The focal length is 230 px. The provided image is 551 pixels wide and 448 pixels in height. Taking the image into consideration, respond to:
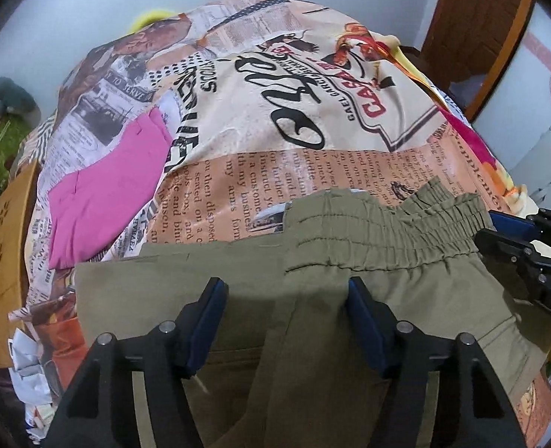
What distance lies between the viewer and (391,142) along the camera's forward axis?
0.26 meters

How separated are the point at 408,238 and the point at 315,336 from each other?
0.10m

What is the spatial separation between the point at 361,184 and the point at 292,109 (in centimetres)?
10.8

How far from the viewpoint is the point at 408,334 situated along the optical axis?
6.6cm

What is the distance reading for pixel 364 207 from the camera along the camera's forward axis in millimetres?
144

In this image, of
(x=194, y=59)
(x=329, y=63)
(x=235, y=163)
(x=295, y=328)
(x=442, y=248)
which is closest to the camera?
(x=295, y=328)

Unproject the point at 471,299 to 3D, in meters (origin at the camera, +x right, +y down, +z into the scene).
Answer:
(0.138, 0.053, 0.111)

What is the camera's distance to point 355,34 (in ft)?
0.95

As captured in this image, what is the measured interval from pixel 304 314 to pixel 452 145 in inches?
11.94

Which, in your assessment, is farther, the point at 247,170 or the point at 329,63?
the point at 329,63

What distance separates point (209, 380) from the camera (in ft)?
0.31

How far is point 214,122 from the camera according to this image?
0.22 metres

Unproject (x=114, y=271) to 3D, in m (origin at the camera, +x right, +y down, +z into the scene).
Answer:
(-0.107, 0.032, 0.123)

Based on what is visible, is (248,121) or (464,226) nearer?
(464,226)

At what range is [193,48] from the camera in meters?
0.36

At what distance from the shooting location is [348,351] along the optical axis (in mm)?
97

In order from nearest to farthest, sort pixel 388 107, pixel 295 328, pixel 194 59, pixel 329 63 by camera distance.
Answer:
pixel 295 328 < pixel 388 107 < pixel 329 63 < pixel 194 59

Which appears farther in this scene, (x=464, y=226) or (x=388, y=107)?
(x=388, y=107)

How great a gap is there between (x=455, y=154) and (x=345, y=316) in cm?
28.2

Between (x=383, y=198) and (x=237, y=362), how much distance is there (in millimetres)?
208

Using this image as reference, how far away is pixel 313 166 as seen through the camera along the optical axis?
8.64 inches

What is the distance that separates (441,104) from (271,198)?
35.5 cm

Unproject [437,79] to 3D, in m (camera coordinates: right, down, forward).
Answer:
(1.353, -1.225, 1.283)
